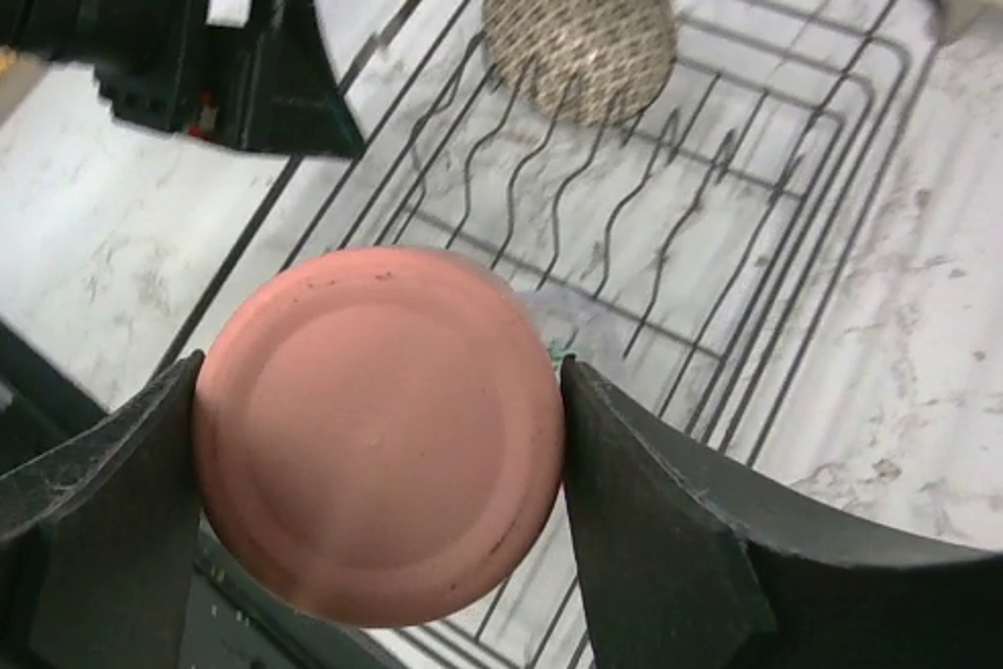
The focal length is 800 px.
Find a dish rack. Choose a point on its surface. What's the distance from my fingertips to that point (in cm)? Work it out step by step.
Where the fingertips would meet: pixel (385, 380), depth ≈ 14.9 cm
Dish rack: pixel (677, 241), depth ≈ 47.9 cm
Forward = object depth − fingertip depth = 47.9 − 14.9 = 33.0 cm
Right of the fingertips ≈ 17.2 cm
Down from the fingertips ≈ -3.7 cm
Total distance = √(forward² + right² + down²) = √(33.0² + 17.2² + (-3.7)²) = 37.4 cm
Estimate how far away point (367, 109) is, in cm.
55.8
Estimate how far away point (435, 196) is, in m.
0.522
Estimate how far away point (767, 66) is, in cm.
51.4
